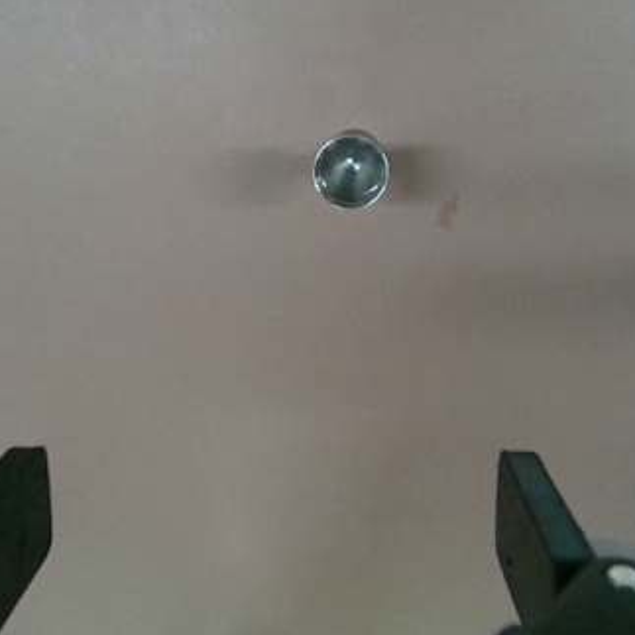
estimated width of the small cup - 48 millimeters
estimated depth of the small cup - 480 millimeters
